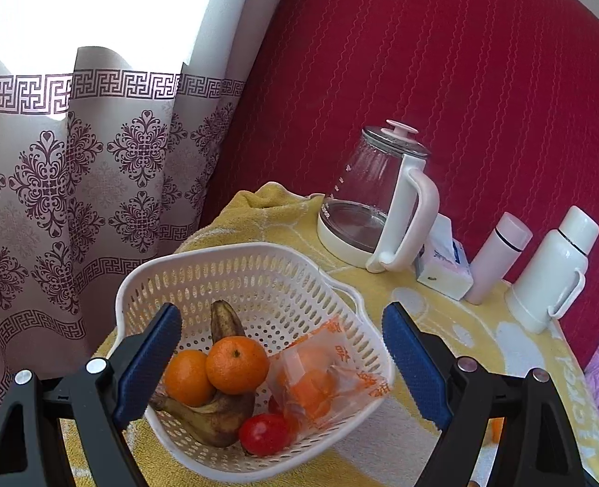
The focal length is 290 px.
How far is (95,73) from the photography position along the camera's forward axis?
321 millimetres

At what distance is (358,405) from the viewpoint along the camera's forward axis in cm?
15.5

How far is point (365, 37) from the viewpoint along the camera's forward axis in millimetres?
686

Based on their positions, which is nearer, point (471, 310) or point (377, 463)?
point (377, 463)

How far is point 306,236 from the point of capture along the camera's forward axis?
17.68 inches

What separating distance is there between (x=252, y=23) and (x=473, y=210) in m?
0.85

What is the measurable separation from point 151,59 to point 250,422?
540mm

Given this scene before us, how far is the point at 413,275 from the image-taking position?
0.45 metres

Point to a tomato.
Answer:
(263, 433)

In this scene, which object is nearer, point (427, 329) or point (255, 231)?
point (427, 329)

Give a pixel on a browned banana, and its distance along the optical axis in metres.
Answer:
(207, 419), 0.135 metres

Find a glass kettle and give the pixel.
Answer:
(381, 208)

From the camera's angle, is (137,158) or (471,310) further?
(137,158)

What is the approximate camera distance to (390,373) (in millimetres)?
178

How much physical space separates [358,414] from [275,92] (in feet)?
2.82

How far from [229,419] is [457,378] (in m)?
0.13

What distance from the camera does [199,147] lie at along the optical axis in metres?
0.66

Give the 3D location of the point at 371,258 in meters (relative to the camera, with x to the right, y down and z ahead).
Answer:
(0.104, 0.022, 0.403)

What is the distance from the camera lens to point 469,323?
0.37 meters

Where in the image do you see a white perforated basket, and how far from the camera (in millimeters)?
(282,278), 263 millimeters

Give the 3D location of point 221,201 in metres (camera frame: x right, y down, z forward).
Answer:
(-0.262, -0.138, 0.926)

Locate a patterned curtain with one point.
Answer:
(25, 203)
